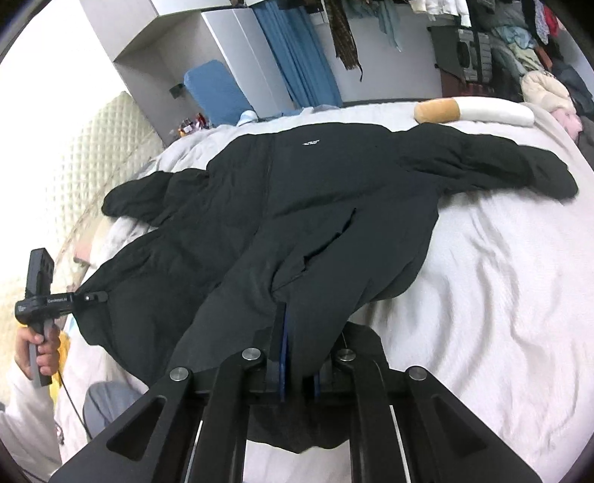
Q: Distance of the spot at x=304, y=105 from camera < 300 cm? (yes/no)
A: yes
